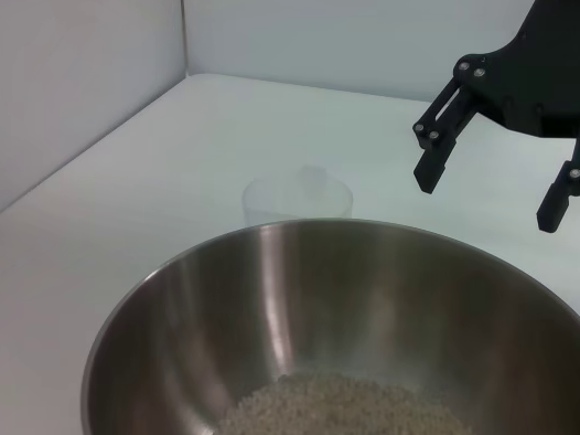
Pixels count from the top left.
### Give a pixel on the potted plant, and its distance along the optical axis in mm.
I can't tell, because I don't see any potted plant.

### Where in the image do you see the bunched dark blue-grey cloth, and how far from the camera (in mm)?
I can't find the bunched dark blue-grey cloth in this picture.

### How far away from the viewer does the spot at (274, 290) sit?
385 mm

### If I'm looking through this camera, how far away is the spot at (551, 299)?
321 mm

### In this picture, how far from the camera is the cup?
582 mm

